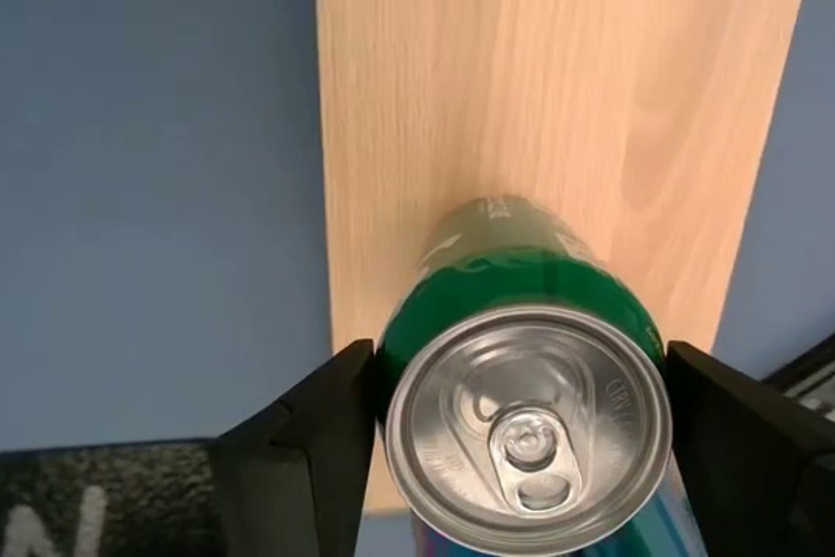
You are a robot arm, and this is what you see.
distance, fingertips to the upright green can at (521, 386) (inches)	0.8
